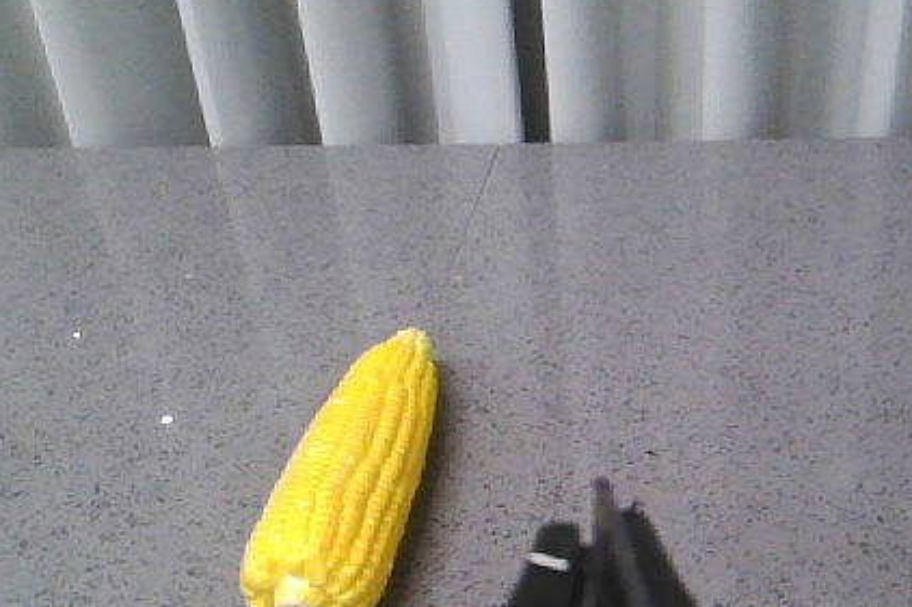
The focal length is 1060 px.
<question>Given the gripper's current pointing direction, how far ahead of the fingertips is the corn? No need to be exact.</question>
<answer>22 cm</answer>
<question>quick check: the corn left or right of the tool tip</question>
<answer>left</answer>
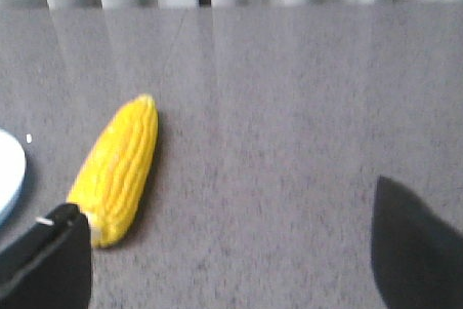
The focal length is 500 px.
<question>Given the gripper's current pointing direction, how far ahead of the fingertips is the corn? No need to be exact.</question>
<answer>22 cm</answer>
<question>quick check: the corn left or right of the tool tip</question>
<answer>left</answer>
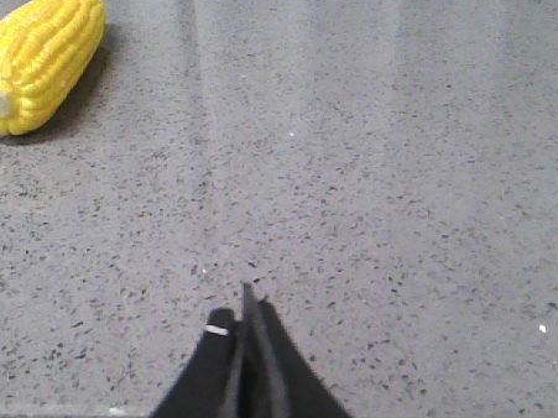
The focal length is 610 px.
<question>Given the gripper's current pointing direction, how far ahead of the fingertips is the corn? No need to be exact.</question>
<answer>19 cm</answer>
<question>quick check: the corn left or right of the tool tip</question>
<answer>left</answer>
